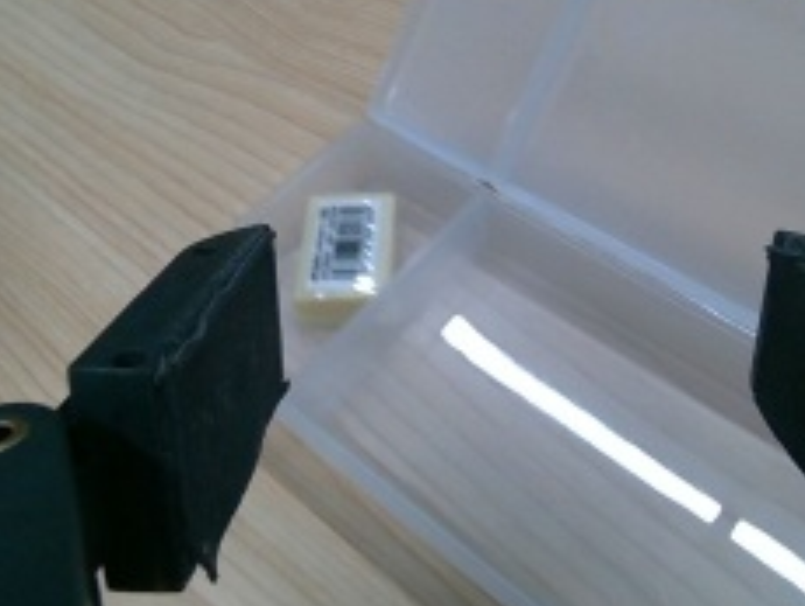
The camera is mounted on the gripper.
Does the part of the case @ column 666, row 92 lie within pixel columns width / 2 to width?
Yes
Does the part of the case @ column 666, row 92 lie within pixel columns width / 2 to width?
Yes
